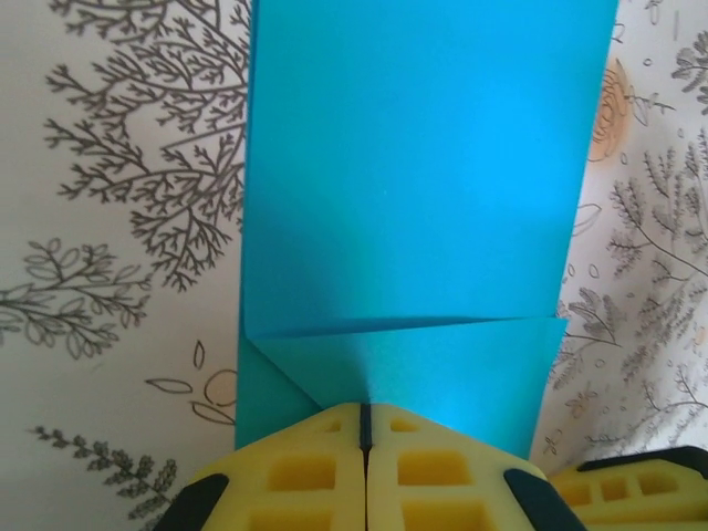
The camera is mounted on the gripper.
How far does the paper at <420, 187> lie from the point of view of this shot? From the lens, the paper at <420, 187> is about 94 mm away.
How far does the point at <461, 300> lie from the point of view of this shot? From the lens, the point at <461, 300> is about 108 mm away.
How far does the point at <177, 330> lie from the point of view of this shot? From the lens, the point at <177, 330> is about 73 mm away.
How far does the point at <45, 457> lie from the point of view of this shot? From the lens, the point at <45, 457> is about 66 mm away.
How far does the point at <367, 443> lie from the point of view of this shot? From the lens, the point at <367, 443> is about 72 mm away.
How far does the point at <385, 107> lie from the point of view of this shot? From the lens, the point at <385, 107> is about 86 mm away.
